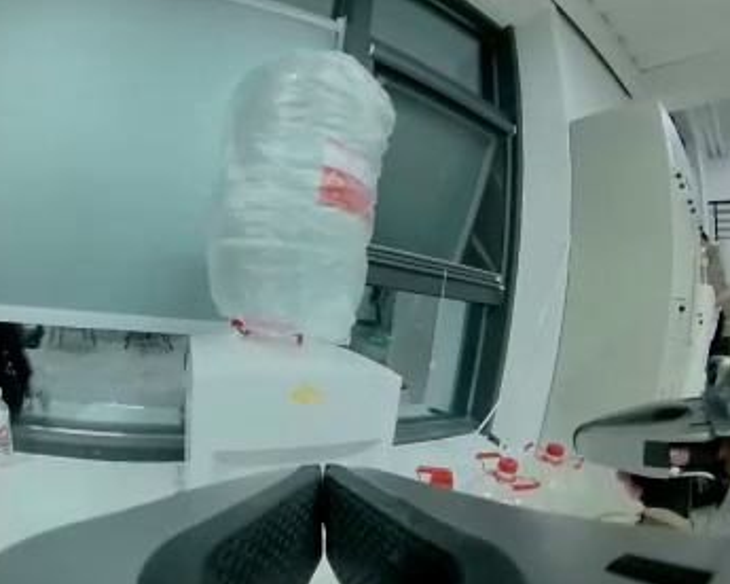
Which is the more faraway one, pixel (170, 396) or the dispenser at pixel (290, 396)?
pixel (170, 396)

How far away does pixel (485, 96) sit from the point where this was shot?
about 62.0 inches

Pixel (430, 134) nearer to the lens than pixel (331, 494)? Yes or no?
no

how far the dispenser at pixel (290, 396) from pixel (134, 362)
about 32.0 inches

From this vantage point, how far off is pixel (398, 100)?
about 48.6 inches

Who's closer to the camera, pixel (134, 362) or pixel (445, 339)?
pixel (134, 362)

